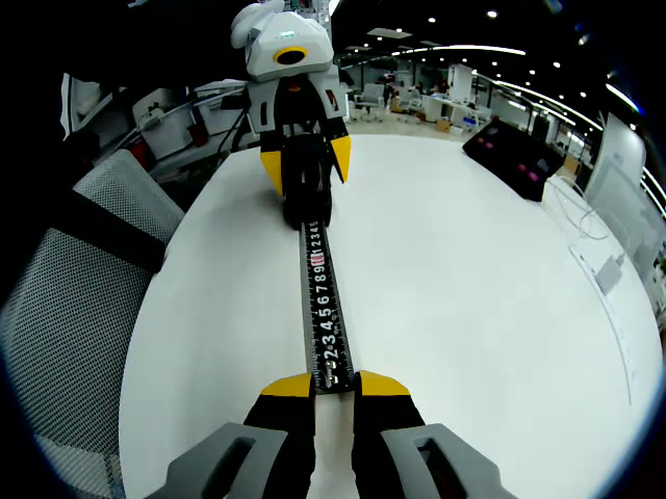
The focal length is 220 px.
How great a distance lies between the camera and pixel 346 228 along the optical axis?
0.226 meters

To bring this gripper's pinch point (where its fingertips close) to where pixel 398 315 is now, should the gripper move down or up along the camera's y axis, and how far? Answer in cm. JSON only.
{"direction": "up", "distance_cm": 2.5}

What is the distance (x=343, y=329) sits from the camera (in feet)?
0.454

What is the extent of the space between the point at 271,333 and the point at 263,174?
29.4 cm

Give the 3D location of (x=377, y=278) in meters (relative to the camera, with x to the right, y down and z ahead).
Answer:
(0.035, 0.010, 0.180)

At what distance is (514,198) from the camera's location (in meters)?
0.270

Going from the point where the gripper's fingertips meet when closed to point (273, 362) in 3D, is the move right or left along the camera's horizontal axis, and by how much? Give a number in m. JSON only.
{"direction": "left", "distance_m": 0.046}

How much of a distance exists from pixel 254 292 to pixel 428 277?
14.8 centimetres

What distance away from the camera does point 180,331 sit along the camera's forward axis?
15.1cm

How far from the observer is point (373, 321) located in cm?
15.4

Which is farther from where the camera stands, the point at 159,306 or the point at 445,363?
the point at 159,306

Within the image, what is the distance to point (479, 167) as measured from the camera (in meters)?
0.348

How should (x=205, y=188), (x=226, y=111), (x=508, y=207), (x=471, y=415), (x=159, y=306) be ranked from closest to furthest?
(x=471, y=415), (x=159, y=306), (x=508, y=207), (x=205, y=188), (x=226, y=111)

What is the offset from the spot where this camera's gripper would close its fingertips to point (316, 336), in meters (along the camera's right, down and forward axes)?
(-0.016, -0.017, 0.009)

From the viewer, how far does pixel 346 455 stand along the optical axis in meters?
0.091

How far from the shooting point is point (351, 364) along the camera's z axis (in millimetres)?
121

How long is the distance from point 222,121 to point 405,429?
1350 mm

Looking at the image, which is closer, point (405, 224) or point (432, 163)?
point (405, 224)

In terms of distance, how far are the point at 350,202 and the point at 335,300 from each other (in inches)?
5.80

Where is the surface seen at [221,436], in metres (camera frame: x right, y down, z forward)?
(-0.035, 0.052, 0.046)

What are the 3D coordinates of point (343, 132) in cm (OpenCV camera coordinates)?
(0.9, -13.6, 19.5)

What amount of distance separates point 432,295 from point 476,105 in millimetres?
5488

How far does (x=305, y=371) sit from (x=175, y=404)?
108 millimetres

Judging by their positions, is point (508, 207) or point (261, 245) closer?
point (261, 245)

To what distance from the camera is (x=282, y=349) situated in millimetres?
142

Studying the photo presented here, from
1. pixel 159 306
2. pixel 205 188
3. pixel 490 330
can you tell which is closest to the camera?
pixel 490 330

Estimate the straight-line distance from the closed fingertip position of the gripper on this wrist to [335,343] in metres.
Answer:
0.015
